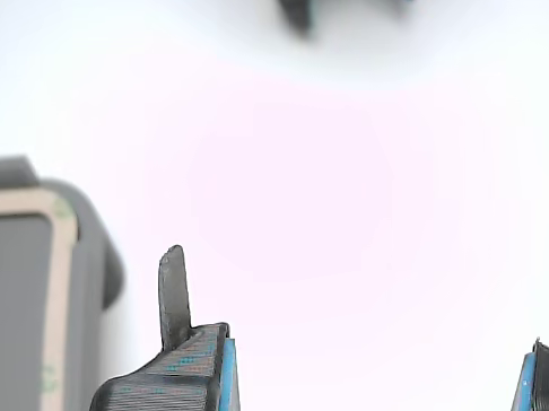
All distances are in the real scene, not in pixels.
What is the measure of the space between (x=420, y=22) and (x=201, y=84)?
0.430ft

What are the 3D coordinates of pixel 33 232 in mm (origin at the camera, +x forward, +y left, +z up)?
(318, 103, -11)

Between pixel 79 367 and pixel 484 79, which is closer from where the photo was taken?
pixel 79 367

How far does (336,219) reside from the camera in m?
0.38

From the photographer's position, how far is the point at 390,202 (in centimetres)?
38.2

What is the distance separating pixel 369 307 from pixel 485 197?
0.08 m

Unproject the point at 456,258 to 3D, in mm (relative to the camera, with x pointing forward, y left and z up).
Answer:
(366, -87, -25)

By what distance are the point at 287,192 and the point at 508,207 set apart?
11.2 centimetres

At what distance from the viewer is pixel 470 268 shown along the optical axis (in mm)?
364

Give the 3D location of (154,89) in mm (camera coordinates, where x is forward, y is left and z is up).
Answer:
(421, 66, 63)

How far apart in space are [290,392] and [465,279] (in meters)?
0.10

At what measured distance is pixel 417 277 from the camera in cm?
36.3

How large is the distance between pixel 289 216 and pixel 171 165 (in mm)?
68

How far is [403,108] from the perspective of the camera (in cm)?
40.8

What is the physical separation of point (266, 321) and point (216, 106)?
0.404ft

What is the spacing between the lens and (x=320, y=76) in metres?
0.42

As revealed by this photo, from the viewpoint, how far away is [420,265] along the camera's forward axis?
366 millimetres

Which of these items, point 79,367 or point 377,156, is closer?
point 79,367

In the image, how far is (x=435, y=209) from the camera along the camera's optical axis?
379 mm

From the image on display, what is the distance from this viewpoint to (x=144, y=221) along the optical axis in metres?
0.38
